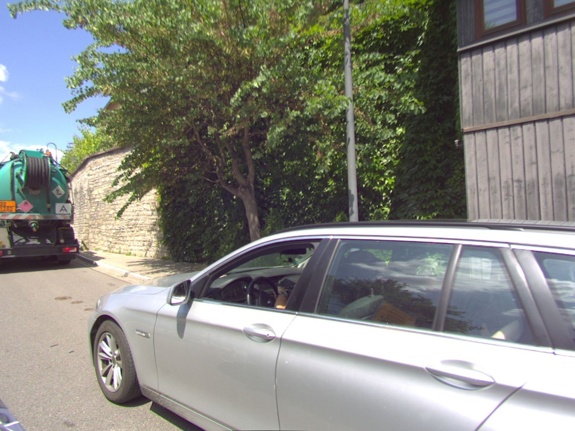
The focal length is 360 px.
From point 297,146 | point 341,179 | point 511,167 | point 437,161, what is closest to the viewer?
point 511,167

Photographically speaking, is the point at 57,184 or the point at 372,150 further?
the point at 57,184

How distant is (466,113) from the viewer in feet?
17.9

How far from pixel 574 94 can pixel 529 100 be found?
418 millimetres

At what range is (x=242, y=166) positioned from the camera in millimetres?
8733

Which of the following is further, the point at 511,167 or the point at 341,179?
the point at 341,179

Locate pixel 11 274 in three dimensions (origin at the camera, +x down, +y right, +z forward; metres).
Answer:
(1.54, -7.43, 9.22)

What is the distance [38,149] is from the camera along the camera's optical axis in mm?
9485

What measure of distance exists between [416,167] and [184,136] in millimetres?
5214

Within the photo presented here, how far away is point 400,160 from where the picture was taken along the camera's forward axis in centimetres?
737

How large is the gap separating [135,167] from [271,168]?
3.53 meters

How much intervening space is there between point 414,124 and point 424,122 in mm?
212

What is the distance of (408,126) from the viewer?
288 inches

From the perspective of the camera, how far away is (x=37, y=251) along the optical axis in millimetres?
9249

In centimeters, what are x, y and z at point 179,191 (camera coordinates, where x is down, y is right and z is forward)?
(-71, -327, 1066)

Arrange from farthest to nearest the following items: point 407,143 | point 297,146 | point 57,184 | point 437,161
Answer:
point 57,184, point 297,146, point 407,143, point 437,161

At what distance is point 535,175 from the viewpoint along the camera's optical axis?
14.5ft

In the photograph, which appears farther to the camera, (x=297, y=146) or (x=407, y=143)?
(x=297, y=146)

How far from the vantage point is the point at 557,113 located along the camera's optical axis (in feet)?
14.0

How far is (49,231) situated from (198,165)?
457 cm

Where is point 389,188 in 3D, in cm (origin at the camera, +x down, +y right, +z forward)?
(-56, 214, 769)

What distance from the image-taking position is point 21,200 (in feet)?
29.5

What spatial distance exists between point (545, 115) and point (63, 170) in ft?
35.3
